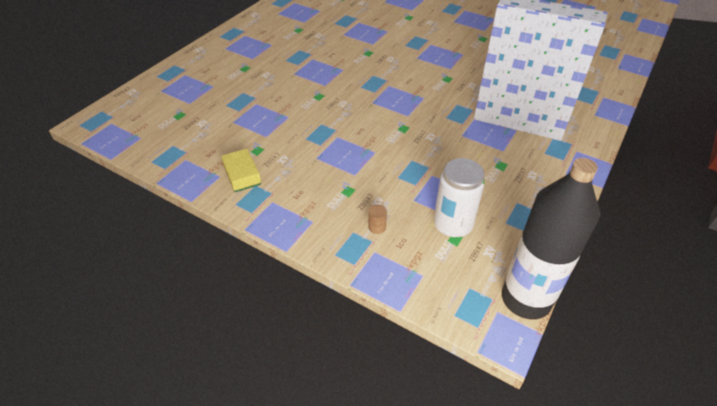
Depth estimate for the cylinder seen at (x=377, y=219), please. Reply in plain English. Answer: It's about 95.0 centimetres away.
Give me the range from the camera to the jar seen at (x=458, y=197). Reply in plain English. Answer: Depth: 89.3 centimetres.
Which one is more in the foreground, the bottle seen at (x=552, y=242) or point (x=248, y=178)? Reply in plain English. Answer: The bottle seen at (x=552, y=242), I think.
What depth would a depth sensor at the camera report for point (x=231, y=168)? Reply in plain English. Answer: It's 105.9 centimetres away.
